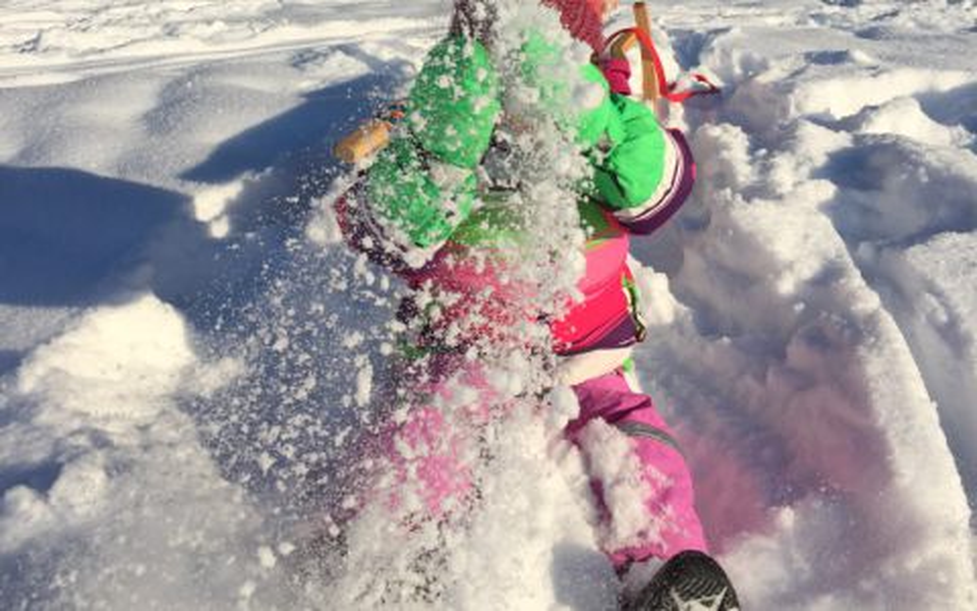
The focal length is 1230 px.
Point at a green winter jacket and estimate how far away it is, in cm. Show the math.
Location: (465, 135)
Endpoints: (377, 157), (660, 129)
Apparent size = sqrt((660 - 377)**2 + (157 - 129)**2) = 284 px
Real size ~ 31.3 cm
Distance from the camera = focal length * real size / apparent size = 1230 * 31.3 / 284 = 135.6 cm
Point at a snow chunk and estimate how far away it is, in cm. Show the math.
Location: (110, 363)
Endpoints: (19, 392), (186, 337)
Apparent size = sqrt((186 - 19)**2 + (392 - 337)**2) = 176 px
Real size ~ 24.2 cm
Distance from the camera = focal length * real size / apparent size = 1230 * 24.2 / 176 = 169.1 cm
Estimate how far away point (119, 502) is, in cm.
136.7
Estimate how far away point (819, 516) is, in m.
1.49
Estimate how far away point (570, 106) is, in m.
1.30
